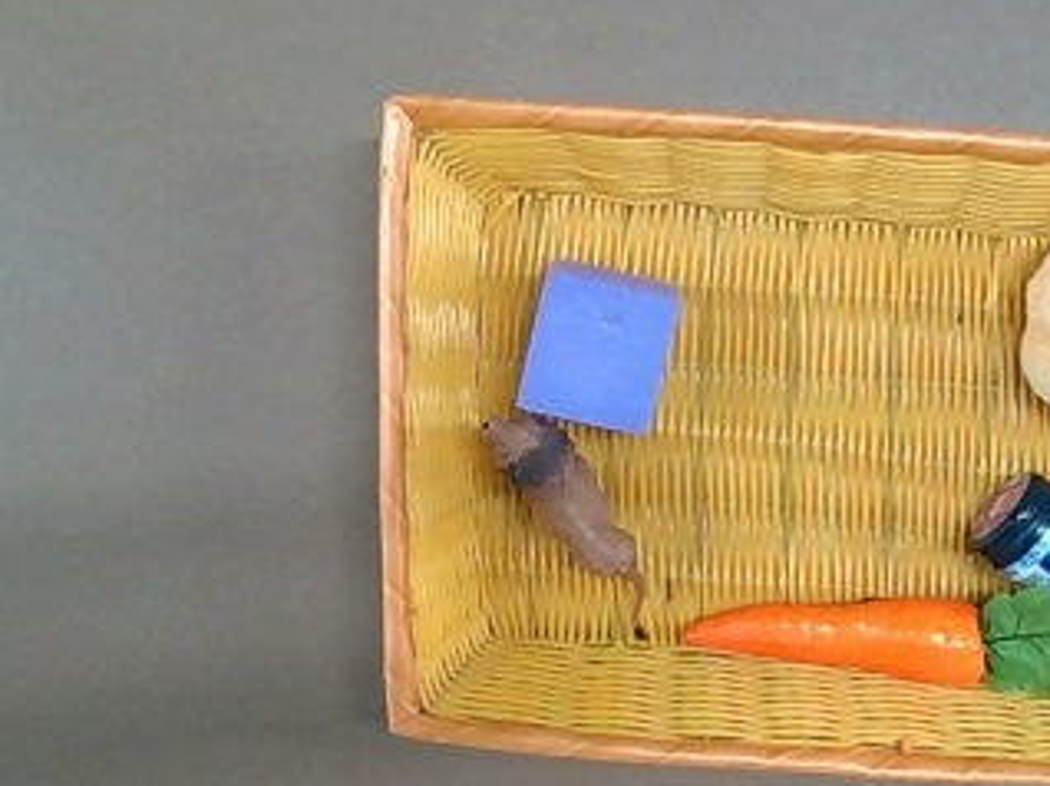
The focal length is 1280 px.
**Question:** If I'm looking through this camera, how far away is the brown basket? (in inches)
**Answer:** 24

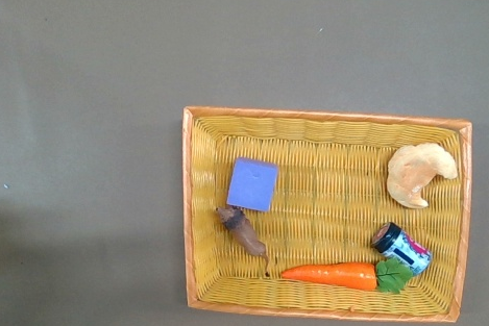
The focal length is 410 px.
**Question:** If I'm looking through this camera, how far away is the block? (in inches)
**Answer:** 22

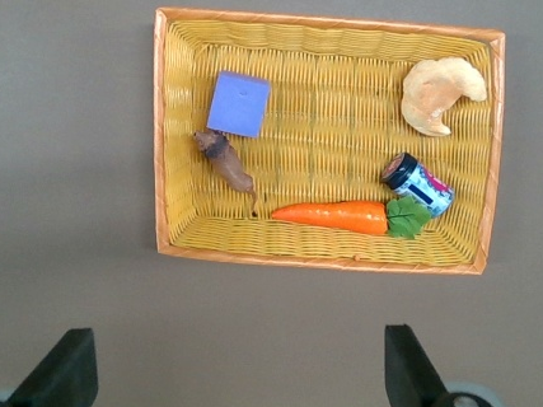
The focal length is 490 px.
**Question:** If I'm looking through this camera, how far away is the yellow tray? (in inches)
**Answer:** 24

